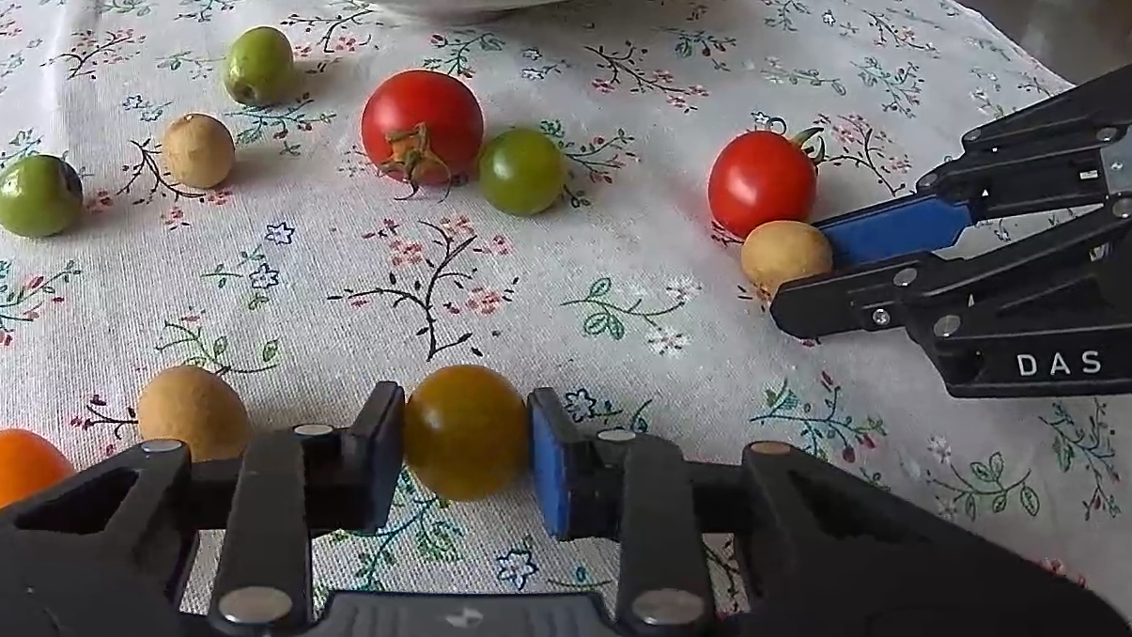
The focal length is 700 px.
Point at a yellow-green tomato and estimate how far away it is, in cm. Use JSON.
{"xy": [466, 430], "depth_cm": 13.4}
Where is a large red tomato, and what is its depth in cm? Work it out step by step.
Location: (425, 121)
Endpoints: (361, 128), (483, 128)
Size in the image = 483 − 361 = 122 px
True size ≈ 3.8 cm
Depth = focal length × true size ÷ size in the image = 700 × 3.8 ÷ 122 = 21.8 cm
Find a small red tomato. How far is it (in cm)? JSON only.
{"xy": [764, 180], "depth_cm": 20.6}
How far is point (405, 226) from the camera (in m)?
0.21
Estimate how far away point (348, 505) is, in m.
0.10
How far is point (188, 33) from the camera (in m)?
0.31
